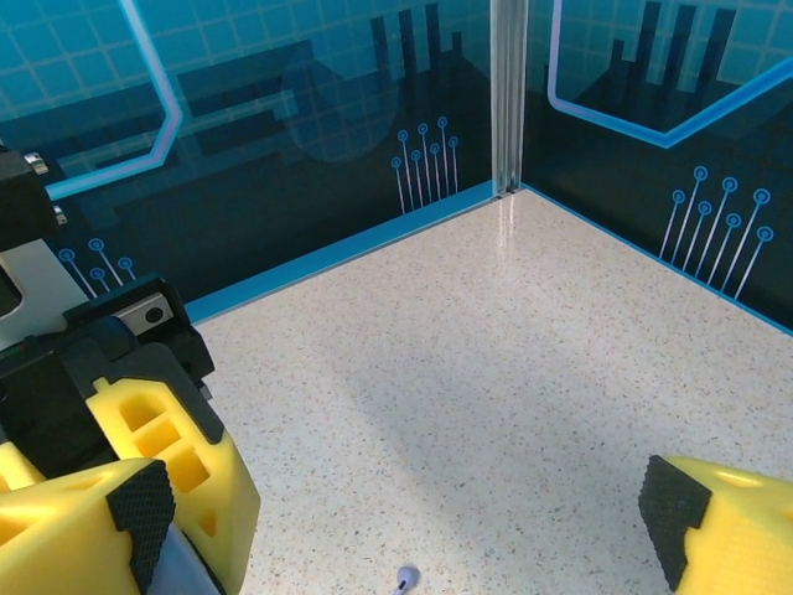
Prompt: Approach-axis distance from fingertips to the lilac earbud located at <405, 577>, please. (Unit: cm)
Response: Roughly 18.5 centimeters ahead of the tips.

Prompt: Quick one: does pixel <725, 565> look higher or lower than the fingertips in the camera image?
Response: In the camera image, pixel <725, 565> appears lower than the fingertips.

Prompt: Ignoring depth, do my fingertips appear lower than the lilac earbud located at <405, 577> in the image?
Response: No.

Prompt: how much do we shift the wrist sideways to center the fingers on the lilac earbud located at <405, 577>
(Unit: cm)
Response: It's 0.4 centimeters to the right.

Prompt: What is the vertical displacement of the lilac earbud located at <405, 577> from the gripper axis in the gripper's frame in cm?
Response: 30.2 centimeters down in the tool frame.

